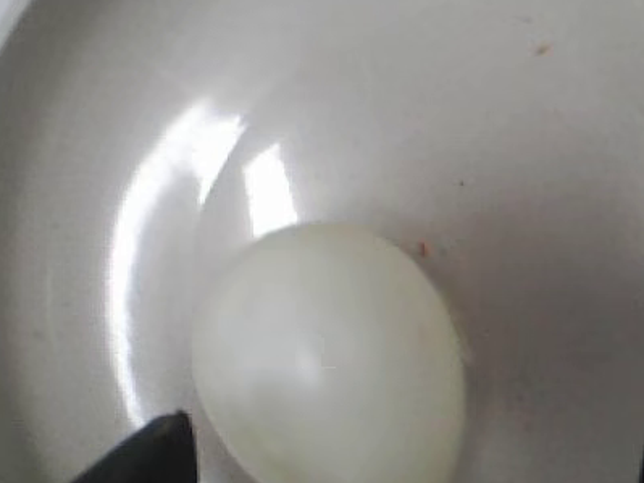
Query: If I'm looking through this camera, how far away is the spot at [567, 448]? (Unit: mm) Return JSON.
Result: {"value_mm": 178}
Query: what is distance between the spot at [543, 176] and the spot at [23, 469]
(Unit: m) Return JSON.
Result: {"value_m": 0.134}
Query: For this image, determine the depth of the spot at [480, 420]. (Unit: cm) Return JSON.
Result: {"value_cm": 18.0}
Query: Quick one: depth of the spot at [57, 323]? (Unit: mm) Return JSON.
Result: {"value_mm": 192}
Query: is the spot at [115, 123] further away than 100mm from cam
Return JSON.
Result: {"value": true}
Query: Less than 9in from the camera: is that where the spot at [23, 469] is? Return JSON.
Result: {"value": true}
